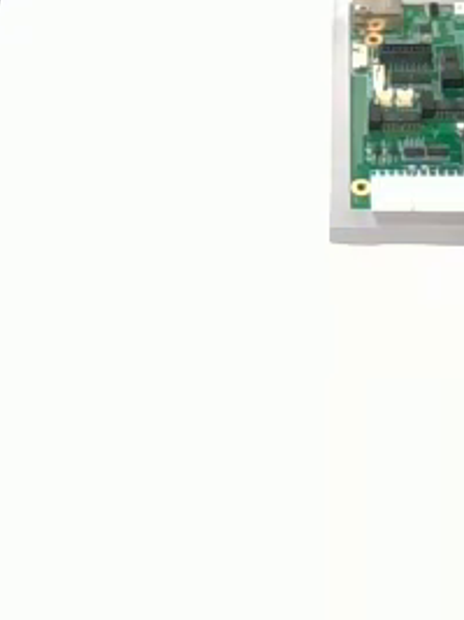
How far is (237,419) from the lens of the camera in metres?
0.54

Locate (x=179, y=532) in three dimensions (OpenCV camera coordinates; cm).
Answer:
(-2.7, 11.9, 50.8)

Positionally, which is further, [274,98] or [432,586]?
[274,98]

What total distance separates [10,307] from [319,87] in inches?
10.68

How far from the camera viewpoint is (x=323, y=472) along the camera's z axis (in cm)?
51.7

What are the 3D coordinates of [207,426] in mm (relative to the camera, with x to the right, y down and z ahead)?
(-13, 66, 537)

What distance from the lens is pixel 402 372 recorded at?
544 mm

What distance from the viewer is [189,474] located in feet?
1.72

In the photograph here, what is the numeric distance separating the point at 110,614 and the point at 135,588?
17 mm

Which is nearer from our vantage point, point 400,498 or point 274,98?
point 400,498

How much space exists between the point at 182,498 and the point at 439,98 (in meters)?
0.26

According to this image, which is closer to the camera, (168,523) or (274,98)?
(168,523)

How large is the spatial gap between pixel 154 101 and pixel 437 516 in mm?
359

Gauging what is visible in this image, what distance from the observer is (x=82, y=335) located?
0.57 metres

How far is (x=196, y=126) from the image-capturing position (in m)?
0.66

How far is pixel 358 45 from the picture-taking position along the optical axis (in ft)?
1.60

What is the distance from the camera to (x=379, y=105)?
0.46 metres

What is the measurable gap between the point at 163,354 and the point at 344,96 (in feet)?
0.64

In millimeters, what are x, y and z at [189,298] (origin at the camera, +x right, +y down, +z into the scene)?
(-26, -8, 583)

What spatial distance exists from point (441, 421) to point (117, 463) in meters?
0.19

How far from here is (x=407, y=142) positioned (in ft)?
1.48
